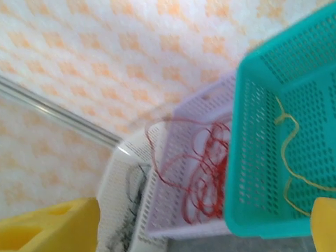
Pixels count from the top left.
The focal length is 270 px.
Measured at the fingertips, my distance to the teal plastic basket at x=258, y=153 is 0.39 m.
